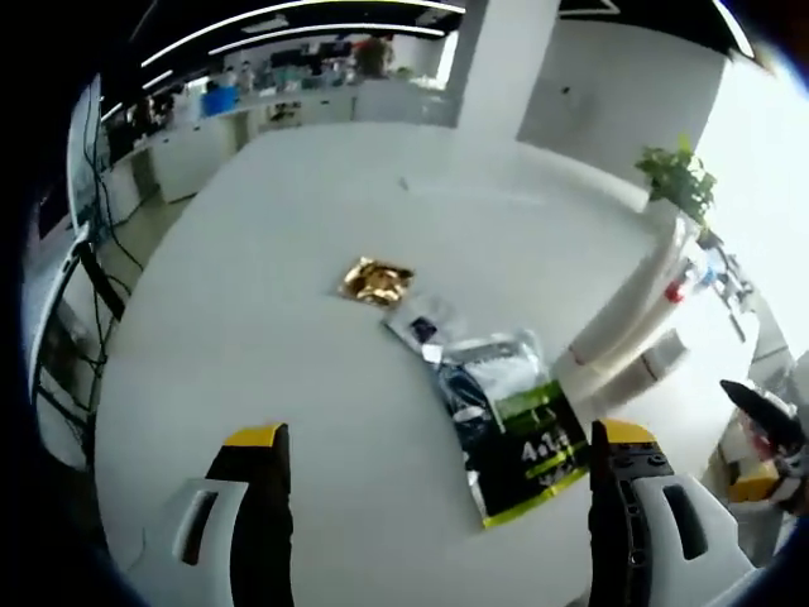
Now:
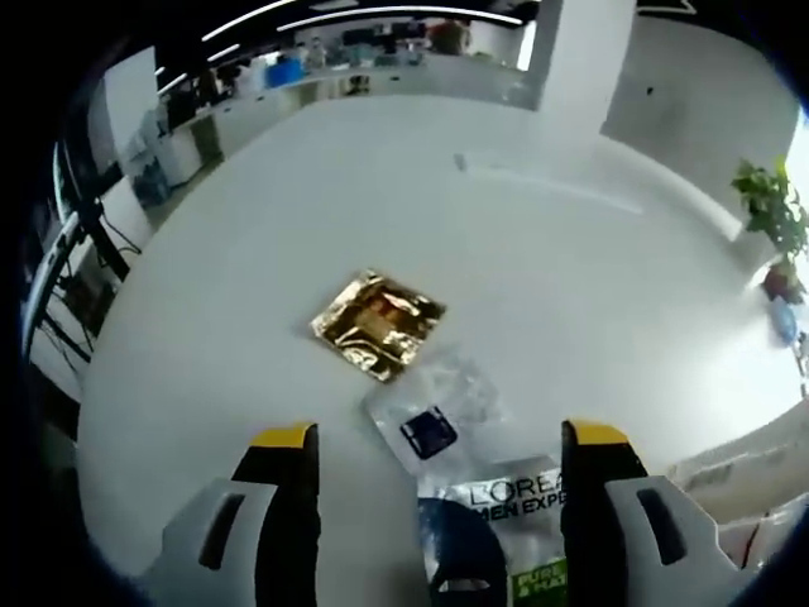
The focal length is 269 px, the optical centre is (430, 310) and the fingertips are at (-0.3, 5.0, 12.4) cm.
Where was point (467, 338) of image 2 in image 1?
[430, 284]
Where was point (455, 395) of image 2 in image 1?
[432, 311]
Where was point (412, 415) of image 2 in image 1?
[412, 321]
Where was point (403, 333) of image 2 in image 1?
[394, 286]
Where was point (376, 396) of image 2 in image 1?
[388, 317]
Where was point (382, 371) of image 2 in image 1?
[387, 304]
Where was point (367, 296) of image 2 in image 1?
[368, 270]
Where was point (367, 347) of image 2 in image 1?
[375, 295]
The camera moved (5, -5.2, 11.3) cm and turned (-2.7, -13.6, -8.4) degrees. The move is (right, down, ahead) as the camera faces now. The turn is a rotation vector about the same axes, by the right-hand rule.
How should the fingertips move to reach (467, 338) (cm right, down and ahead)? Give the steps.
Same point in image 1: (430, 284)
Lens distortion: small
Corrected for the turn = (430, 284) rotated by (2.7, 13.6, 8.4) degrees = (500, 275)
Parallax in y = 275 - 338 = -63 px
Pixels from centre = 275 - 310 = -35 px
Depth = (focal length × move down - pixels from centre × move ahead) / parallax = (269 × (-5.2) - (-35) × 11.3) / (-63) = (-1398.8 - (-395.5)) / (-63) = -1003.3 / (-63) = 15.9 cm
Right of the camera = (x - centre x) × depth / focal length = (467 - 430) × 15.9 / 269 = 2.2 cm
Down from the camera = (y - centre y) × depth / focal length = (338 - 310) × 15.9 / 269 = 1.7 cm
Offset = (right, down, depth) - fingertips = (2.2, 1.7, 15.9) - (-0.3, 5.0, 12.4) = (2.5, -3.3, 3.5) cm
Would the fingertips close on that exact spot? no
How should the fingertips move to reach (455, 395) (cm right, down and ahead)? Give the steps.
Same point in image 1: (432, 311)
Lens distortion: small
Corrected for the turn = (432, 311) rotated by (2.7, 13.6, 8.4) degrees = (498, 303)
Parallax in y = 303 - 395 = -92 px
Pixels from centre = 303 - 310 = -7 px
Depth = (focal length × move down - pixels from centre × move ahead) / parallax = (269 × (-5.2) - (-7) × 11.3) / (-92) = (-1398.8 - (-79.1)) / (-92) = -1319.7 / (-92) = 14.3 cm
Right of the camera ≈ 1.4 cm
Down from the camera ≈ 4.7 cm
Offset = (right, down, depth) - fingertips = (1.4, 4.7, 14.3) - (-0.3, 5.0, 12.4) = (1.7, -0.3, 1.9) cm
Would the fingertips close on that exact spot? no
